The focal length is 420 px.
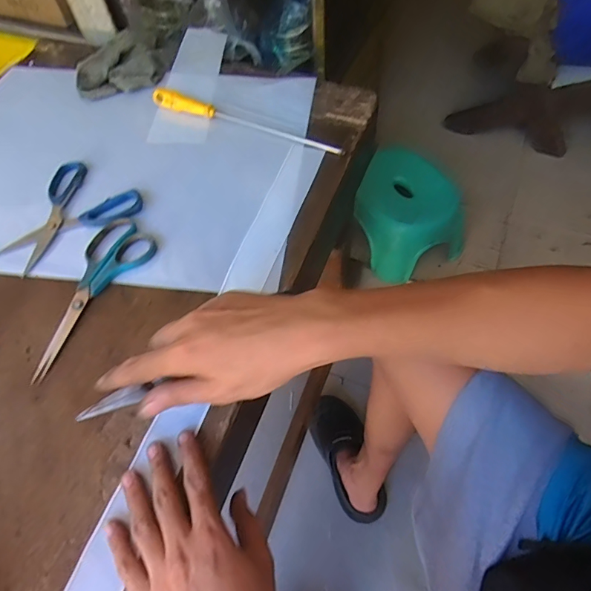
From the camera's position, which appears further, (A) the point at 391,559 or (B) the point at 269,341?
(A) the point at 391,559

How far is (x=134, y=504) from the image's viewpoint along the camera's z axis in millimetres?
334

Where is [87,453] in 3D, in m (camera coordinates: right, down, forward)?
(-0.184, 0.140, 0.375)

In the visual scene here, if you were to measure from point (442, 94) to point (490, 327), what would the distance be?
47.14 inches

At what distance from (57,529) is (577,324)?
0.424 meters

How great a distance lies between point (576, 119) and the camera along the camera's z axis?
120.1 centimetres

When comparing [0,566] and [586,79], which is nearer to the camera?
[0,566]

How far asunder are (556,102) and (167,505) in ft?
4.404

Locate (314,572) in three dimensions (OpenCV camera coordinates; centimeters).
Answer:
(3.9, 56.8, 86.7)

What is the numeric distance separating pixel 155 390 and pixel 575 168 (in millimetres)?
1315

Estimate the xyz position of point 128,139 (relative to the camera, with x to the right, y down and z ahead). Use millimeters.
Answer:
(-244, -228, 617)

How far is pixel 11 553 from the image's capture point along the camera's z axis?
338mm

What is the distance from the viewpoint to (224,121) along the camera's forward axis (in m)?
0.608

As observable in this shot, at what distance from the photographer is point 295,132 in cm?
58.8

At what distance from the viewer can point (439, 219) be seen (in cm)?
94.4

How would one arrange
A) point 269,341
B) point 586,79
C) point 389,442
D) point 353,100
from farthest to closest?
point 586,79
point 389,442
point 353,100
point 269,341

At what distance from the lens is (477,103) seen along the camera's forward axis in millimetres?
1243

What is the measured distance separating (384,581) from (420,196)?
2.729 ft

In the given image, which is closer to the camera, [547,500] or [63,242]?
[547,500]

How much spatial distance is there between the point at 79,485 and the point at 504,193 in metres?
1.342

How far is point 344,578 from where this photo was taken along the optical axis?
87.0cm

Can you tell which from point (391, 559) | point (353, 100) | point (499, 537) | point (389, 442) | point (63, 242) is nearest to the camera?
point (499, 537)

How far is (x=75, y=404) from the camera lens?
0.399 meters
